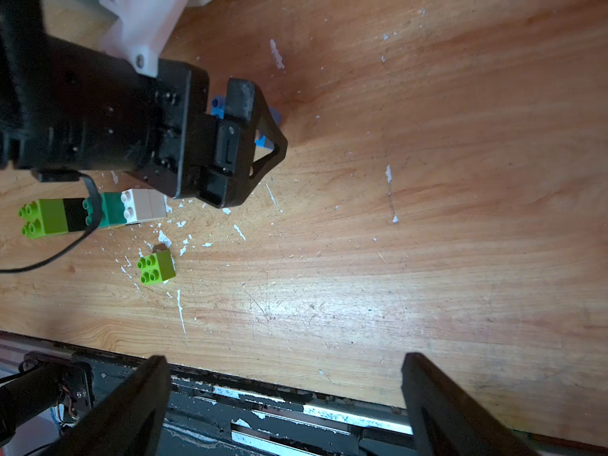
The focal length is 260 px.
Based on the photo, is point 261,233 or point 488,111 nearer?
point 488,111

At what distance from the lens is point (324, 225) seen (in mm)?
228

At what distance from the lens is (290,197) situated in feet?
0.78

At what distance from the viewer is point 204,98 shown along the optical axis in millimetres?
138

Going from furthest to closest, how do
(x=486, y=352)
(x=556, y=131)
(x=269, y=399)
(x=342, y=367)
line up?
(x=269, y=399), (x=342, y=367), (x=486, y=352), (x=556, y=131)

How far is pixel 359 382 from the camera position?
233 millimetres

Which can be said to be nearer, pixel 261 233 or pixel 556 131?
pixel 556 131

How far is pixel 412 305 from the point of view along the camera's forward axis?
8.32 inches

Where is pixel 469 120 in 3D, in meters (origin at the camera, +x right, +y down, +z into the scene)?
(0.113, -0.070, 0.185)

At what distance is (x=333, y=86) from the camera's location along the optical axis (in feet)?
0.70

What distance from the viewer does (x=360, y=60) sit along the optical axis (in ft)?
0.67

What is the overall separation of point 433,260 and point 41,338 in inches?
25.03

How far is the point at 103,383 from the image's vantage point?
375 millimetres

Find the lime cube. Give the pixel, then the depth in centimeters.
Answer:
(157, 266), 27.9 centimeters

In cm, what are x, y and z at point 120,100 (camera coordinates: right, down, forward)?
(-9.5, -6.2, 12.4)

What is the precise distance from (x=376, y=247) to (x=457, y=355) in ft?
0.31

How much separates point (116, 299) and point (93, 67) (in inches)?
12.72

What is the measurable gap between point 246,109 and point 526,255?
20.4 centimetres
